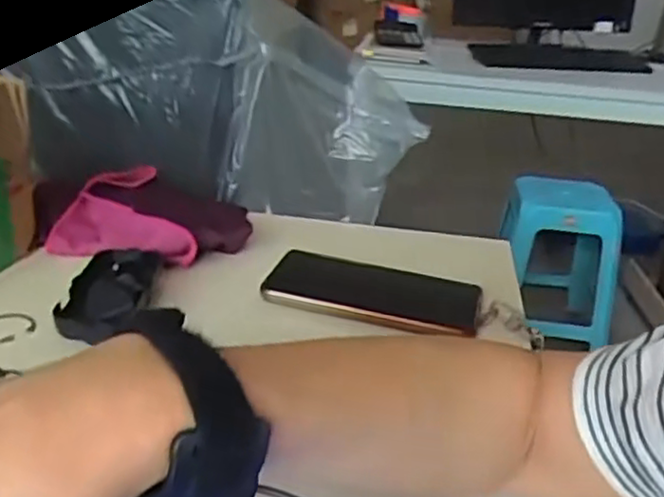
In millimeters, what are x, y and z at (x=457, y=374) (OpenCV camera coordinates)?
(56, 56, 311)

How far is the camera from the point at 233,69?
0.769 meters

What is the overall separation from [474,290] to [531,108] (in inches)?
48.76

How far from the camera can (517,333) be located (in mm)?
515

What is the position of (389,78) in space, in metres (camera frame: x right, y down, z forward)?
(0.132, -0.391, 1.593)

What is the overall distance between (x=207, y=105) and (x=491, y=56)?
125.9 centimetres

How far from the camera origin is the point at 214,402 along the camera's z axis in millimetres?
223

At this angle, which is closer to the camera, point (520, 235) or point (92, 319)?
point (92, 319)

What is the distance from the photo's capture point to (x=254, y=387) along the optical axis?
0.774 feet

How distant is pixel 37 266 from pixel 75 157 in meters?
0.291

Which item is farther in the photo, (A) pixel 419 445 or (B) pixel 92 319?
(B) pixel 92 319

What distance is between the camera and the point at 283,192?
914 mm

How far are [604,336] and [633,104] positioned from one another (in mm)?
608

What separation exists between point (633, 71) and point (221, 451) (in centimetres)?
191.9

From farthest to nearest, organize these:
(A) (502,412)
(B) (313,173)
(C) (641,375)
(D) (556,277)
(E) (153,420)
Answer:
(D) (556,277), (B) (313,173), (A) (502,412), (C) (641,375), (E) (153,420)

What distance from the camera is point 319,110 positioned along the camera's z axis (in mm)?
844

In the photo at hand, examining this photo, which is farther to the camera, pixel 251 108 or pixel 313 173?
pixel 313 173

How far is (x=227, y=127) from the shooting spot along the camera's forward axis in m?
0.827

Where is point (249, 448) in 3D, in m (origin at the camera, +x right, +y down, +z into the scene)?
(-0.027, 0.066, 0.230)

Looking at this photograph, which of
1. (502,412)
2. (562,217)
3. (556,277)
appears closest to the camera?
(502,412)

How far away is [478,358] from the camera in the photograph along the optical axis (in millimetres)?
325

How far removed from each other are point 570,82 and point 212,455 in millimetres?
1647

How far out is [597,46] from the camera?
191.0cm
